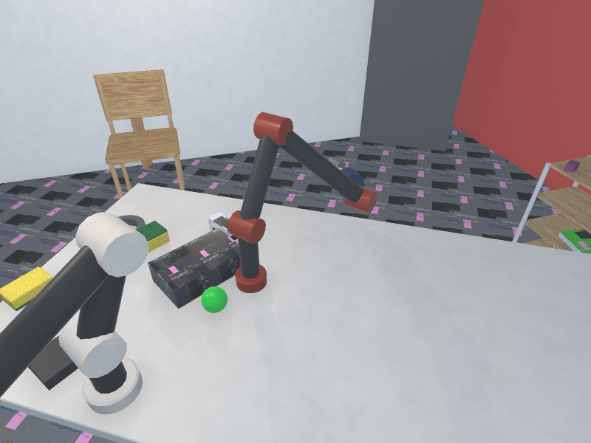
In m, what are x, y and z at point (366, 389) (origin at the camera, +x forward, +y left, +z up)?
(0.712, -0.129, -0.307)

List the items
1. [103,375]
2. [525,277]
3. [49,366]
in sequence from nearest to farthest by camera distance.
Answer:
1. [103,375]
2. [49,366]
3. [525,277]

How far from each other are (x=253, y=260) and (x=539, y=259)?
0.731m

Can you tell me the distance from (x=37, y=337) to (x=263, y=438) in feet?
1.233

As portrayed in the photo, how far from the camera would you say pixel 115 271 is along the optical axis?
1.837ft

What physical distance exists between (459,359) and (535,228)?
52.07 inches

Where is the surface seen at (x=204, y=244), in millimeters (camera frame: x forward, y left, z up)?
(947, 221, -56)

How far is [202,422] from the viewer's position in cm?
66.3

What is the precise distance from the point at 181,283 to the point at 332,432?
425mm

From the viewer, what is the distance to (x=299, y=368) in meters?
0.747

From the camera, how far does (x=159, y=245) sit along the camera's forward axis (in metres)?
1.027

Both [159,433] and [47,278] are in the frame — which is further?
[47,278]

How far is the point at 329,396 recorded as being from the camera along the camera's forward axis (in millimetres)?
702

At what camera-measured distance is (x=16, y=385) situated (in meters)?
0.716

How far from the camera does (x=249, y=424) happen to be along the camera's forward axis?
66.0cm

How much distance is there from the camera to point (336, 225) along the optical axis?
1.110m

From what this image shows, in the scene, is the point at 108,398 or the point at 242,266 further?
the point at 242,266
